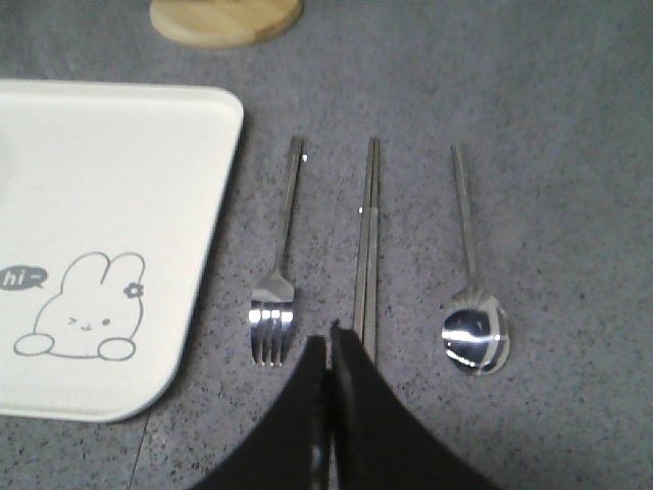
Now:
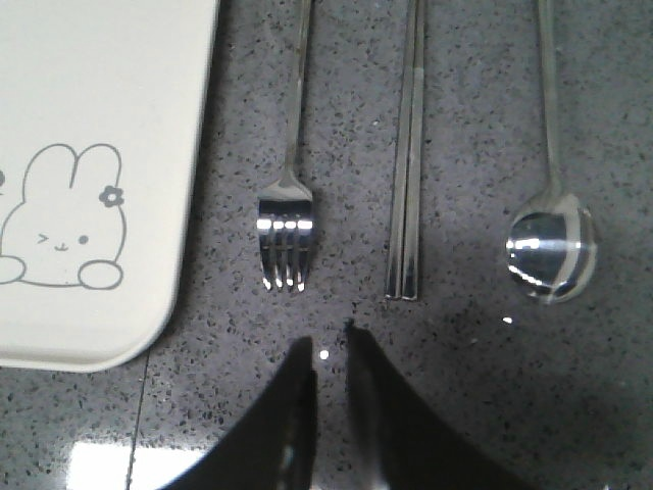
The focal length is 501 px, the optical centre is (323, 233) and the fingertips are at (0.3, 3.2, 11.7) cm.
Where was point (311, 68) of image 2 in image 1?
[295, 207]
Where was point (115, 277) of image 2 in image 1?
[129, 350]
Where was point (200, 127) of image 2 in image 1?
[211, 241]
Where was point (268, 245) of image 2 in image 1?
[257, 326]
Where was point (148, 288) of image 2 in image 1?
[155, 359]
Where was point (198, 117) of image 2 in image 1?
[210, 234]
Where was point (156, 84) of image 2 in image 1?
[178, 212]
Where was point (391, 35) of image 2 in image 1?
[354, 188]
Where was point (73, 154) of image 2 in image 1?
[107, 259]
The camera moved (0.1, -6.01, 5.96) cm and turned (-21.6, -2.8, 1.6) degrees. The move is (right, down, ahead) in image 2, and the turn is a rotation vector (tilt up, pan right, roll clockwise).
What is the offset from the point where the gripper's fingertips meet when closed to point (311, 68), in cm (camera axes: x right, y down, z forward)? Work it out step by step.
Match in image 1: (295, 207)
Lens distortion: small
Corrected for the turn = (295, 207) rotated by (21.6, 2.8, -1.6) degrees = (315, 5)
Parallax in y = 5 - 68 = -63 px
Pixels from centre = 5 - 233 = -228 px
Depth = (focal length * move down - pixels from centre * move ahead) / parallax = (501 * (-6.01) - (-228) * 5.96) / (-63) = (-3011.01 - (-1358.88)) / (-63) = -1652.13 / (-63) = 26.2 cm
Right of the camera = (x - centre x) * depth / focal length = (311 - 323) * 26.2 / 501 = -0.6 cm
Down from the camera = (y - centre y) * depth / focal length = (68 - 233) * 26.2 / 501 = -8.6 cm
Offset = (right, down, depth) - fingertips = (-0.6, -8.6, 26.2) - (0.3, 3.2, 11.7) = (-0.9, -11.8, 14.5) cm
Between the fingers? no
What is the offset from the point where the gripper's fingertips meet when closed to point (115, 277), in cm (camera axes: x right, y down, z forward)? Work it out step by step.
Match in image 1: (129, 350)
Lens distortion: small
Corrected for the turn = (129, 350) rotated by (21.6, 2.8, -1.6) degrees = (161, 163)
Parallax in y = 163 - 277 = -114 px
Pixels from centre = 163 - 233 = -70 px
Depth = (focal length * move down - pixels from centre * move ahead) / parallax = (501 * (-6.01) - (-70) * 5.96) / (-114) = (-3011.01 - (-417.2)) / (-114) = -2593.81 / (-114) = 22.8 cm
Right of the camera = (x - centre x) * depth / focal length = (115 - 323) * 22.8 / 501 = -9.5 cm
Down from the camera = (y - centre y) * depth / focal length = (277 - 233) * 22.8 / 501 = 2.0 cm
Offset = (right, down, depth) - fingertips = (-9.5, 2.0, 22.8) - (0.3, 3.2, 11.7) = (-9.8, -1.2, 11.1) cm
Between the fingers? no
